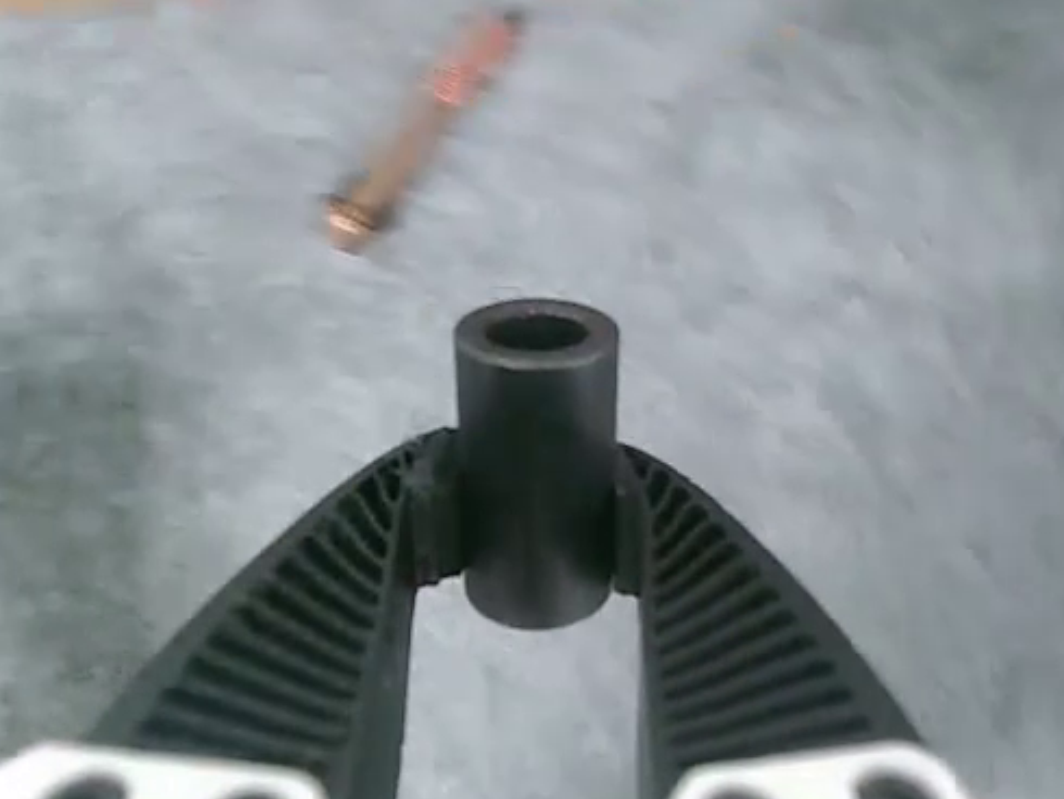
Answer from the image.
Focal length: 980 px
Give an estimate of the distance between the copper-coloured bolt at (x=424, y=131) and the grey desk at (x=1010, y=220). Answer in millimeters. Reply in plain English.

Measured point to point, the copper-coloured bolt at (x=424, y=131) and the grey desk at (x=1010, y=220) are 159 mm apart.

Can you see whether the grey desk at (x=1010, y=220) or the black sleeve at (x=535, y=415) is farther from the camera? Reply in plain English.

Between the grey desk at (x=1010, y=220) and the black sleeve at (x=535, y=415), the more distant from the lens is the grey desk.

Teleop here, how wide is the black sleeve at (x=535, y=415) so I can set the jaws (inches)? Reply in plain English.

The physical width of the black sleeve at (x=535, y=415) comes out to 0.8 in.

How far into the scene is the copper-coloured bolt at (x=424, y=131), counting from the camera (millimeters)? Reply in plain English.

The copper-coloured bolt at (x=424, y=131) is at a depth of 267 mm.

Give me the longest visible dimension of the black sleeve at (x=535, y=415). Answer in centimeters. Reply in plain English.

The longest measurement of the black sleeve at (x=535, y=415) is around 4.2 cm.

